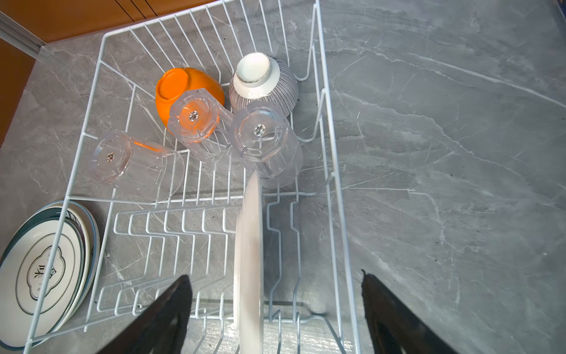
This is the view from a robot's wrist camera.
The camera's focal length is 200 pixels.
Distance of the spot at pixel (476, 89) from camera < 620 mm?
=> Yes
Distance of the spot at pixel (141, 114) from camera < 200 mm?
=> No
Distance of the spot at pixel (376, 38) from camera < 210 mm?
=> No
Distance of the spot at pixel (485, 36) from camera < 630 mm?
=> Yes
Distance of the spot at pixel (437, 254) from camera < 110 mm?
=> No
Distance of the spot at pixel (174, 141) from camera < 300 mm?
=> No
